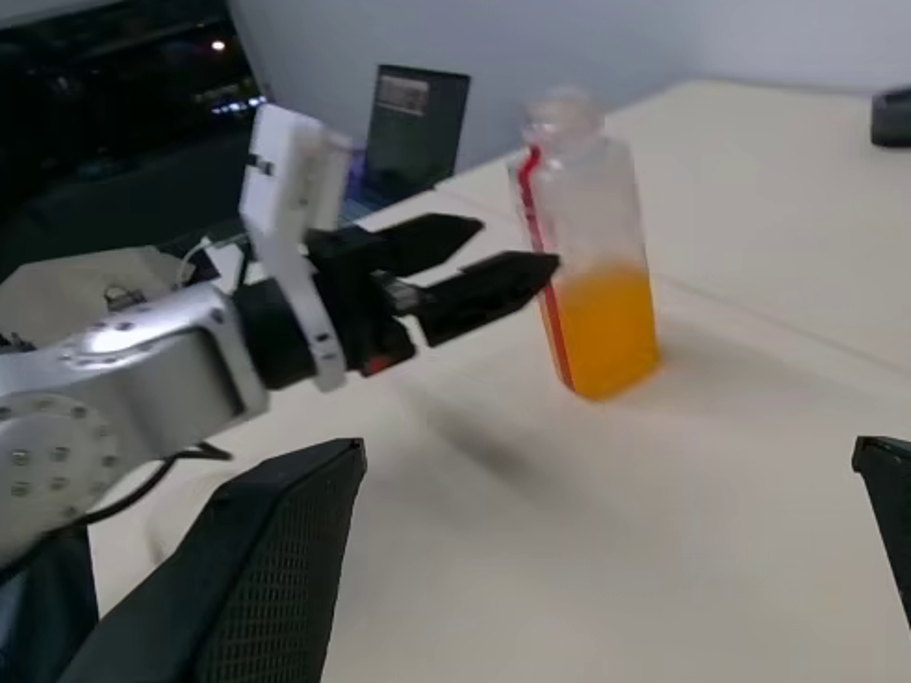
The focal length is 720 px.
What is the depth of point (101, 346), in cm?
28.0
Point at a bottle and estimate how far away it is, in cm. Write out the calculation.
Pixel: (576, 177)
Endpoints: (553, 91), (622, 391)
Span in the image = √((622 − 553)² + (391 − 91)²) = 308 px
Real span ≈ 16.2 cm
Depth = focal length × real span ÷ span in the image = 720 × 16.2 ÷ 308 = 37.9 cm
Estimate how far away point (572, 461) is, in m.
0.364
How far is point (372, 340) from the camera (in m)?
0.319
